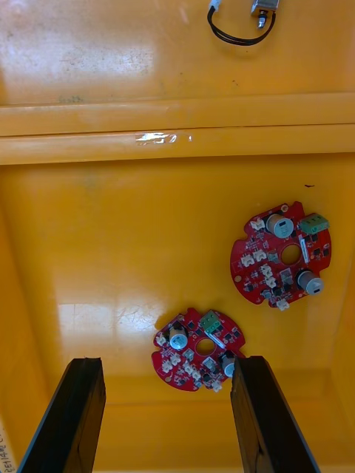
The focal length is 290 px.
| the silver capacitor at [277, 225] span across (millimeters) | 20 |
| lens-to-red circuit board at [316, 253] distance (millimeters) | 250 |
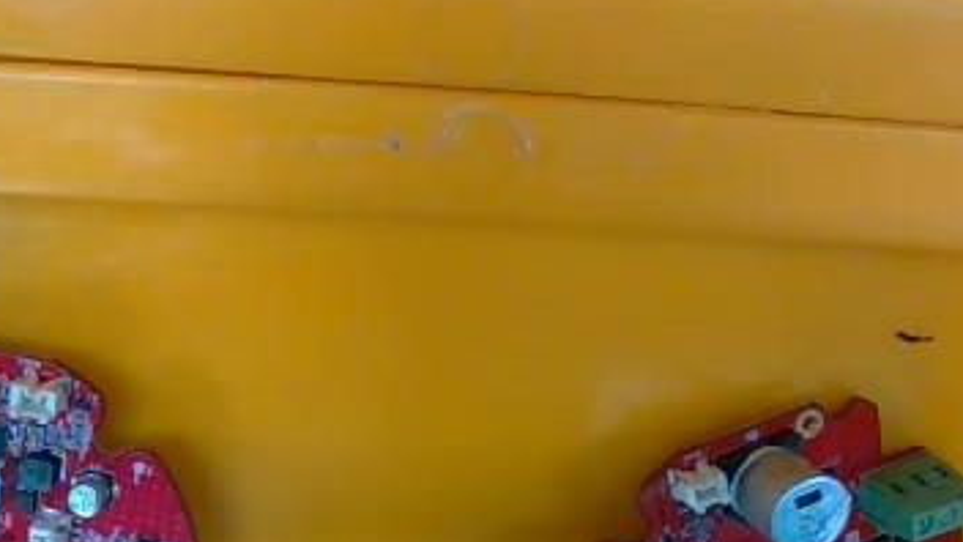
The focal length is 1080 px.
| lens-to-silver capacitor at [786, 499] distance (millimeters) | 189 |
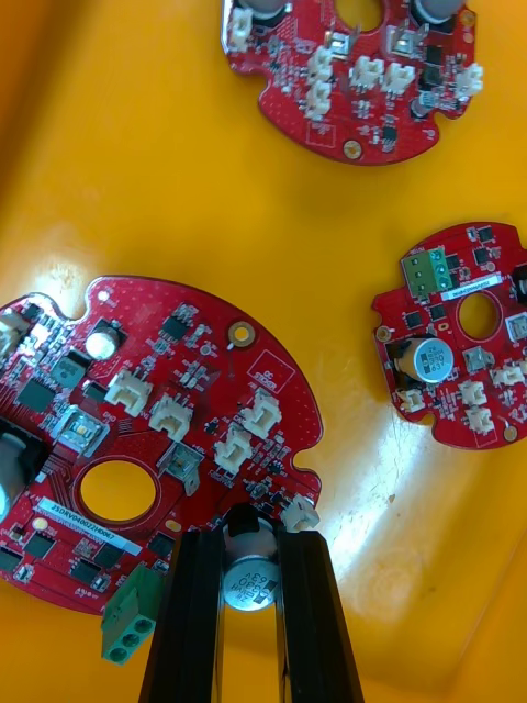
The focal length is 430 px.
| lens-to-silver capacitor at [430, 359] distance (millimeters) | 151 |
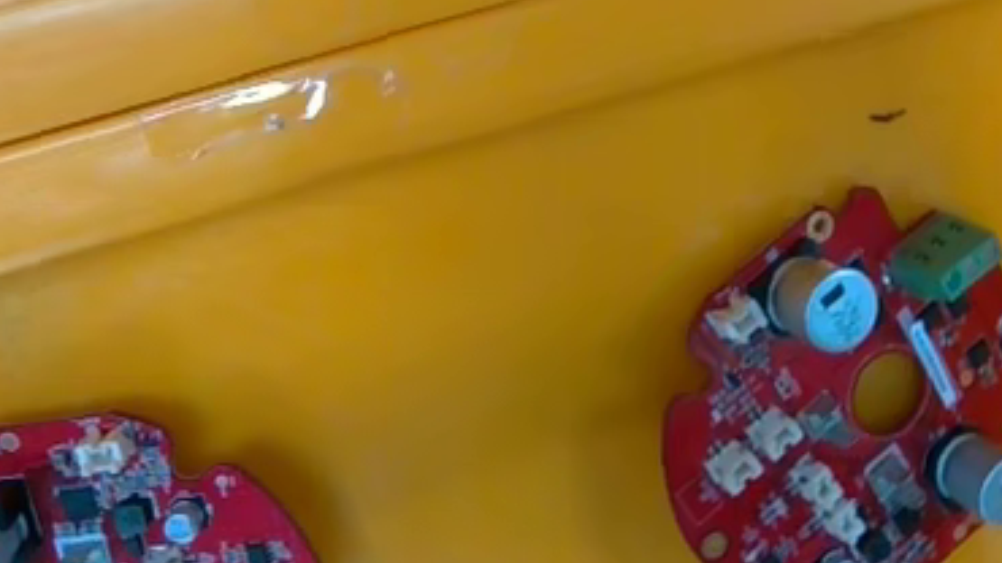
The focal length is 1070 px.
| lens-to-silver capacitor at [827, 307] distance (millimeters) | 198 |
